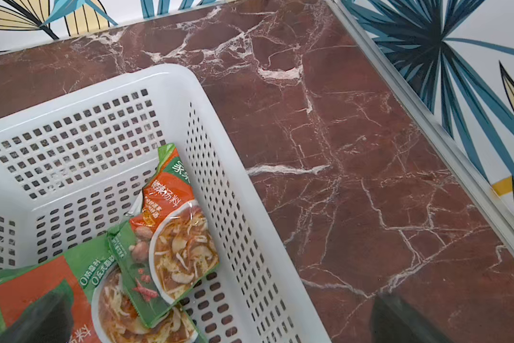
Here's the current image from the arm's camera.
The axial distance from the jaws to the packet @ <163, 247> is 17.3 centimeters.
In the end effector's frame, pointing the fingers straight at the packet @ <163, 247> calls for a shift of 5.6 centimeters to the left and 15.5 centimeters down.
